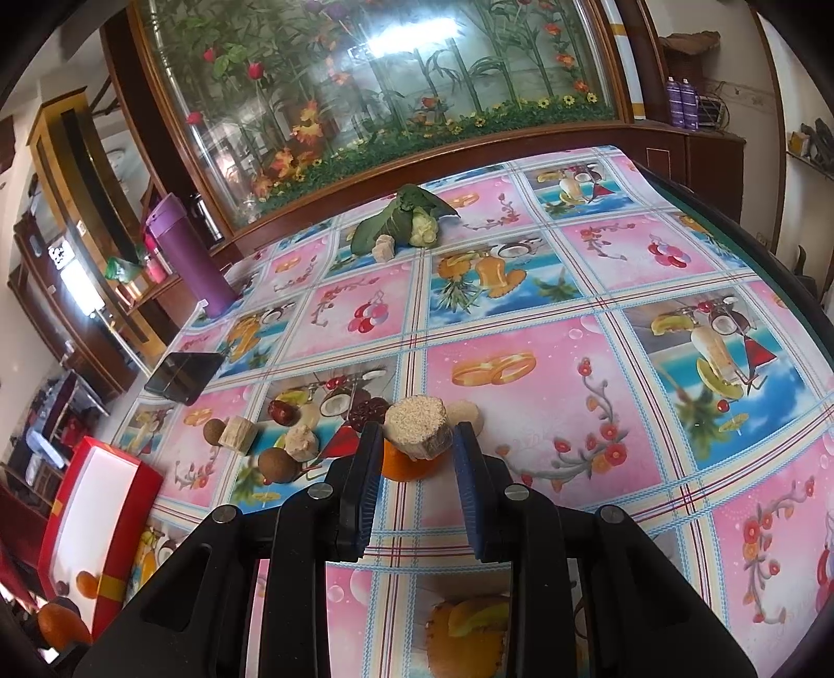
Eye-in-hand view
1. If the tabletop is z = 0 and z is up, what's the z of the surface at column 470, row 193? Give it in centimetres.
~1.9 cm.
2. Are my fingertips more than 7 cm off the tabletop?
No.
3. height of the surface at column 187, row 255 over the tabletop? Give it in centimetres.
~11.5 cm.
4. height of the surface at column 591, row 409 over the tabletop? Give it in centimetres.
~0.0 cm.
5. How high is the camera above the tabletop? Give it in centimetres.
~15.4 cm.
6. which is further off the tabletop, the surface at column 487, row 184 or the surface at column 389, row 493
The surface at column 487, row 184.
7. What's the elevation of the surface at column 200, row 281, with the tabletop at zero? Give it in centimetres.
~6.5 cm.
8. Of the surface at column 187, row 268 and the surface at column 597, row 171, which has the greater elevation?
The surface at column 187, row 268.
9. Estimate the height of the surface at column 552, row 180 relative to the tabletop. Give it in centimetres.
~1.8 cm.
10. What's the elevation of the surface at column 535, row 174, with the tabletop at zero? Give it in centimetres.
~2.6 cm.
